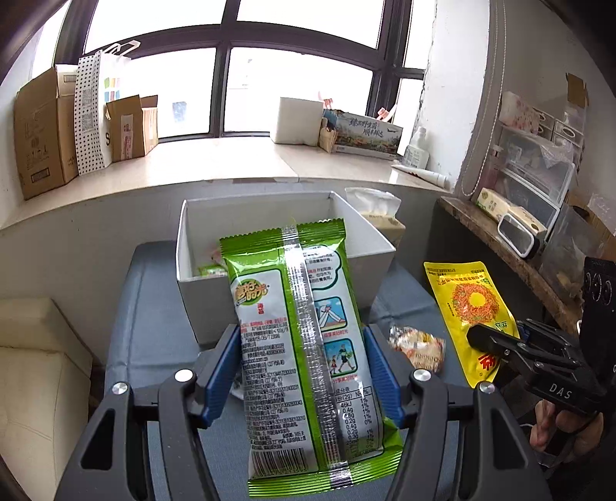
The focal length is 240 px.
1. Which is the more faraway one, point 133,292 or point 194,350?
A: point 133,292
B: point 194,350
A
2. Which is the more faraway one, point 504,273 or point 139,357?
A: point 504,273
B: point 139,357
A
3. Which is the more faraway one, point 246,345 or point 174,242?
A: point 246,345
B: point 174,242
B
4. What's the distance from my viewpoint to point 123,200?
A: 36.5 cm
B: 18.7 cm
A
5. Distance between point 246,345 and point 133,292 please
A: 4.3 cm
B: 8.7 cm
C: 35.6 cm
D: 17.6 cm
C
